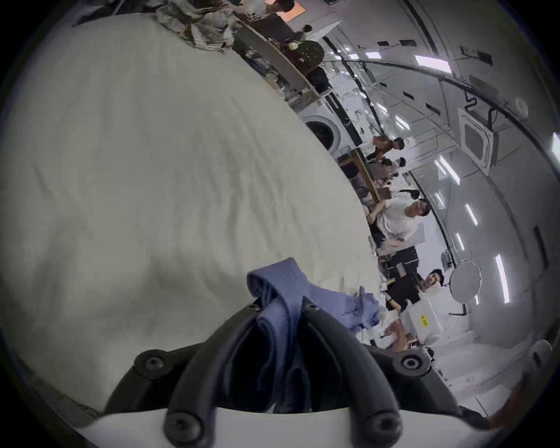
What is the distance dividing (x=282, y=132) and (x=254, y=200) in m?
0.352

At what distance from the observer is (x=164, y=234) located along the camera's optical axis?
5.79 inches

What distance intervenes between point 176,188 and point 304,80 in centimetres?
127.9

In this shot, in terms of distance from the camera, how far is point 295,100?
3.955 feet

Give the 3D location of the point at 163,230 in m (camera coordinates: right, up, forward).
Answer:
(-0.122, -0.007, 0.147)

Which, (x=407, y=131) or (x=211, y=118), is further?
(x=407, y=131)

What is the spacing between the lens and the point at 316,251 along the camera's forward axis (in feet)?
1.244

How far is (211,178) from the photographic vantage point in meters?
0.219

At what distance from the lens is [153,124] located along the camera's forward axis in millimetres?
158

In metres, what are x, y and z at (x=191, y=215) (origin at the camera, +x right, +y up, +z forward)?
(-0.105, 0.011, 0.179)

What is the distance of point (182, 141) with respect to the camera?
19.3cm

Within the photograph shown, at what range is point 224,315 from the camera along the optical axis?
0.167 metres

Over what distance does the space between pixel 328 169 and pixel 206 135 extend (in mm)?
682

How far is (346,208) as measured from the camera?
76.4 centimetres

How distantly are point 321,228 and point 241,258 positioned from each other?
0.284m

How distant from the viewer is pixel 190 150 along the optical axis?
0.201m

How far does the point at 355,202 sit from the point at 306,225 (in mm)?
883

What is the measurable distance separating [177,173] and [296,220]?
25.0 centimetres

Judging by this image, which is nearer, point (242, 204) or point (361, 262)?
point (242, 204)

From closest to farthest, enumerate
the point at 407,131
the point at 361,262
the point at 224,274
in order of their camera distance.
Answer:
the point at 224,274, the point at 361,262, the point at 407,131

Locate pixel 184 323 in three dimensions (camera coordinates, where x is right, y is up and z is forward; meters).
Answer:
(-0.097, -0.100, 0.131)

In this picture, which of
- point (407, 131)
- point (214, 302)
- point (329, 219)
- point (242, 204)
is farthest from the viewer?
point (407, 131)

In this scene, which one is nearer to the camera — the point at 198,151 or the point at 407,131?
the point at 198,151
